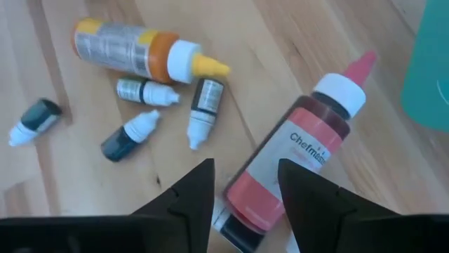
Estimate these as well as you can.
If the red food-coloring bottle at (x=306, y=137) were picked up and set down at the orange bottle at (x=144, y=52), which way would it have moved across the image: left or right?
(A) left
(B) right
A
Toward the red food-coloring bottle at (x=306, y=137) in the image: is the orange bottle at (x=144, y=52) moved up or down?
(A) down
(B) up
A
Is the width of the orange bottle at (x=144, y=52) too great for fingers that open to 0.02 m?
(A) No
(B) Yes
B
